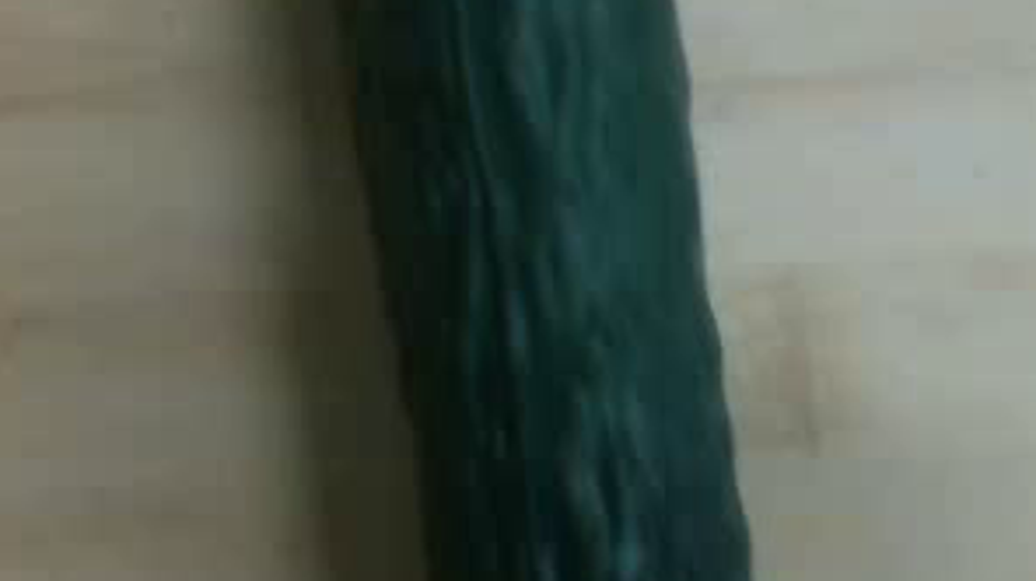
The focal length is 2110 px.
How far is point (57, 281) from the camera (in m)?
0.259
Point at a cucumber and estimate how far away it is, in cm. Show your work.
Position in the image: (530, 264)
Edges: (401, 356), (713, 310)
Size in the image = √((713 - 401)² + (356 - 310)²) = 315 px
True size ≈ 3.4 cm
Depth = focal length × true size / size in the image = 2110 × 3.4 / 315 = 22.8 cm
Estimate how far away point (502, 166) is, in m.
0.224
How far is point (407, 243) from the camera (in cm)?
23.6
